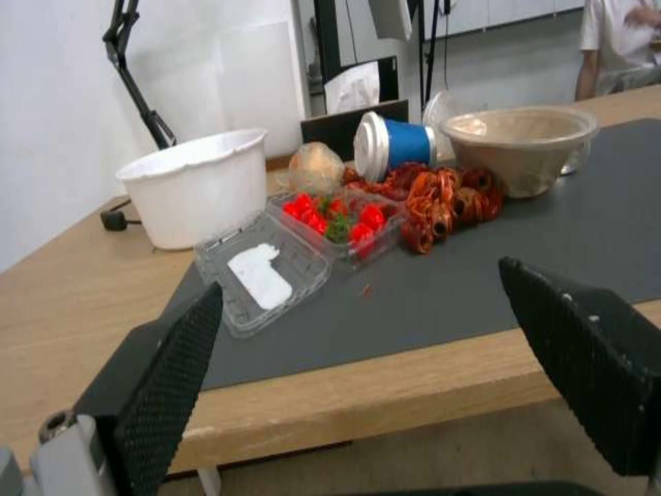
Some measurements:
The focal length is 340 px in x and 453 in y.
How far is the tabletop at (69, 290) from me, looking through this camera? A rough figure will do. 0.44 m.
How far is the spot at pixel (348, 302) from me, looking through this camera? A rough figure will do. 0.30 m.
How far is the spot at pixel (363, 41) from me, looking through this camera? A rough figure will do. 2.58 m.
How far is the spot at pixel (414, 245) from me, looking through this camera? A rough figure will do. 0.35 m.
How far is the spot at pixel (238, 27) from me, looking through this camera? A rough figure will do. 0.72 m.
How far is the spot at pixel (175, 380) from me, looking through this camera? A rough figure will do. 0.09 m.
